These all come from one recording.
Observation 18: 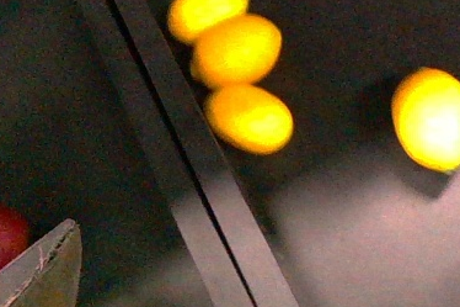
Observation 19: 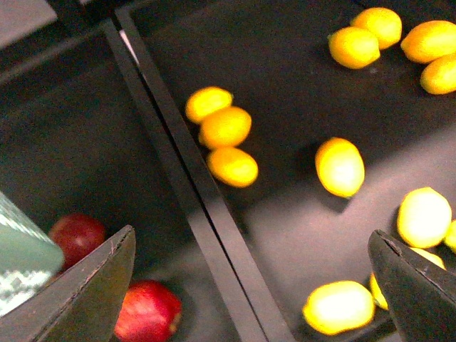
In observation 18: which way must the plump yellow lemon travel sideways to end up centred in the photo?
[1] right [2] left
[2]

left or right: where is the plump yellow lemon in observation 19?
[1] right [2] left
[1]

